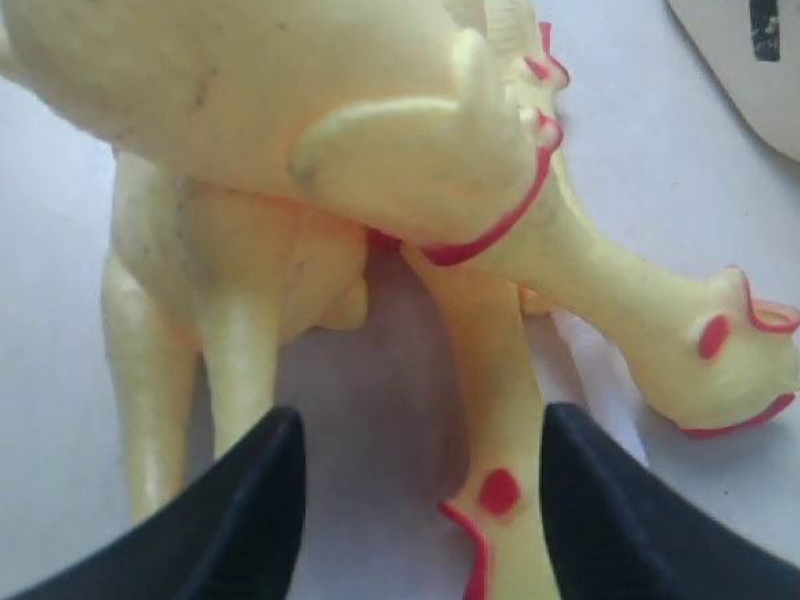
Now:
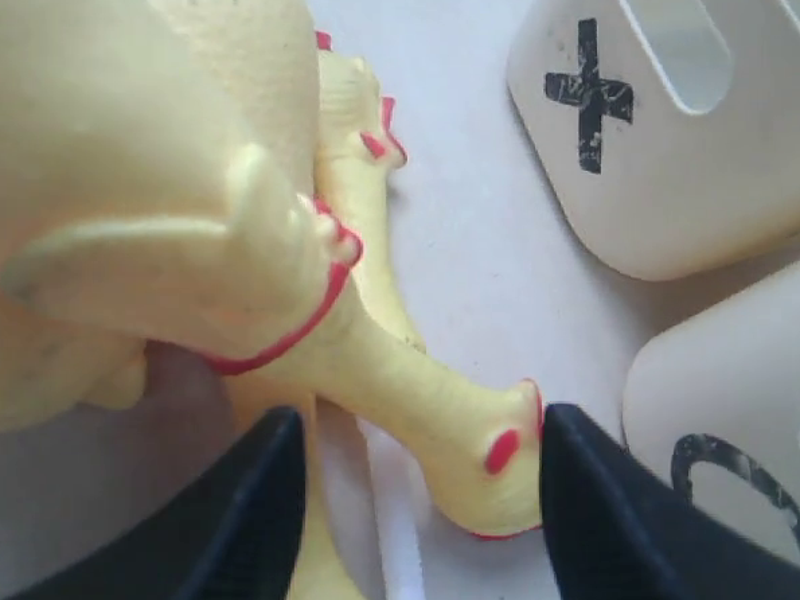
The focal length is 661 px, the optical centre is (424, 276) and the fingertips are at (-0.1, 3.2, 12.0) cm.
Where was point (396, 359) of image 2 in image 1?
[598, 246]
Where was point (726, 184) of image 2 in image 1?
out of view
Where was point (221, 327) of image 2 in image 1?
[453, 205]
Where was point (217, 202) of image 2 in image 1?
[447, 82]
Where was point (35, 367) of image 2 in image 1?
[290, 281]
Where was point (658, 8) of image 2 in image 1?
out of view
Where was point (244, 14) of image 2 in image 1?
out of view
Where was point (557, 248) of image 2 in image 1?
[737, 148]
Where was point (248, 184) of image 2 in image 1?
[471, 62]
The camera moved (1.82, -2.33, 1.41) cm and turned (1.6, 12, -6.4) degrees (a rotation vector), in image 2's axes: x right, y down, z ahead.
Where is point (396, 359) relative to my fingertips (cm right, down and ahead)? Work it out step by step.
Match in image 1: (598, 246)
Lens distortion: small
Without the rotation = (598, 246) rotated by (-1.6, -12, 6.4) degrees = (457, 277)
Disparity in y = 277 - 359 = -82 px
Pixels from centre = 277 - 276 = 1 px
Depth = (focal length * move down - pixels from centre * move ahead) / disparity = (661 * (-2.33) - 1 * 1.41) / (-82) = (-1540.13 - 1.41) / (-82) = -1541.54 / (-82) = 18.8 cm
Right of the camera = (x - centre x) * depth / focal length = (396 - 424) * 18.8 / 661 = -0.8 cm
Down from the camera = (y - centre y) * depth / focal length = (359 - 276) * 18.8 / 661 = 2.4 cm
Offset = (right, down, depth) - fingertips = (-0.8, 2.4, 18.8) - (-0.1, 3.2, 12.0) = (-0.7, -0.8, 6.8) cm
If I closed now, would that point be between the fingertips? no
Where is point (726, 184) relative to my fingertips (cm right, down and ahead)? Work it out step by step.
Match in image 1: out of view, so can't triangulate
Depth by eye ≈ 24.3 cm
Right of the camera = (x - centre x) * depth / focal length = (726 - 424) * 24.3 / 661 = 11.1 cm
Down from the camera = (y - centre y) * depth / focal length = (184 - 276) * 24.3 / 661 = -3.4 cm
Offset = (right, down, depth) - fingertips = (11.1, -3.4, 24.3) - (-0.1, 3.2, 12.0) = (11.2, -6.6, 12.3) cm
If I closed now, would that point be between the fingertips? no
